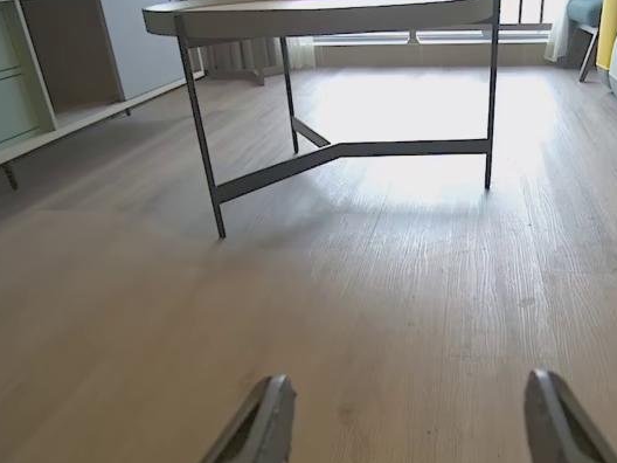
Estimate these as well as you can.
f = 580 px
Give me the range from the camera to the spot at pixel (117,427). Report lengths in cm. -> The estimated depth of the spot at pixel (117,427) from the camera is 81 cm.
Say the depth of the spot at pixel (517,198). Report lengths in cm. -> The estimated depth of the spot at pixel (517,198) from the camera is 137 cm.
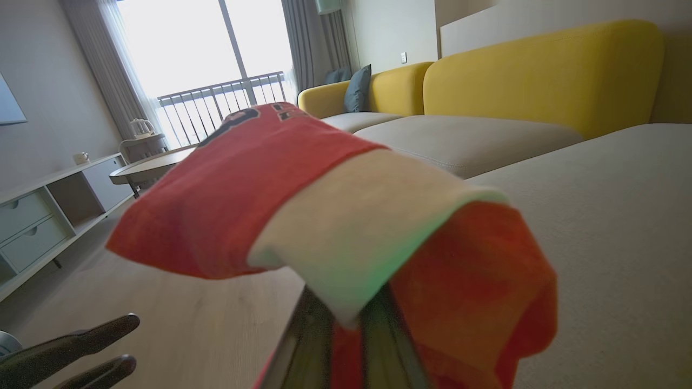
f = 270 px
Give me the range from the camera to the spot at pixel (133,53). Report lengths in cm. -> The estimated depth of the spot at pixel (133,53) from the camera is 273 cm.
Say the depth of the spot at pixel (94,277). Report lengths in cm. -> The estimated depth of the spot at pixel (94,277) from the camera is 134 cm.
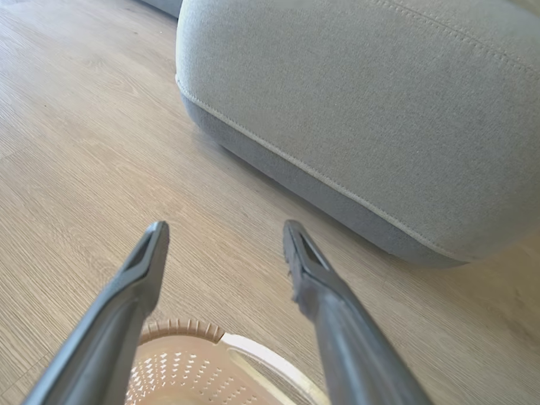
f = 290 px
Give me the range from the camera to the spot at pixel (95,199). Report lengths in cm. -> The estimated depth of the spot at pixel (95,199) from the camera is 43 cm.
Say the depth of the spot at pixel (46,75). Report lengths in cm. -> The estimated depth of the spot at pixel (46,75) from the camera is 57 cm.
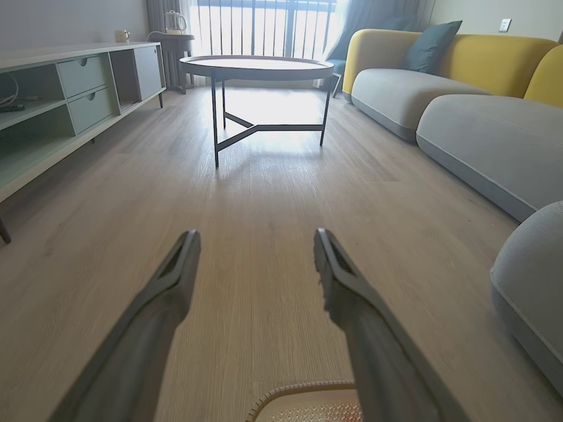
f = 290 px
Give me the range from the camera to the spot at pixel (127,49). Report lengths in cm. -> The estimated depth of the spot at pixel (127,49) from the camera is 162 cm.
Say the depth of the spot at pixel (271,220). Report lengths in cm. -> The estimated depth of the spot at pixel (271,220) from the camera is 105 cm.
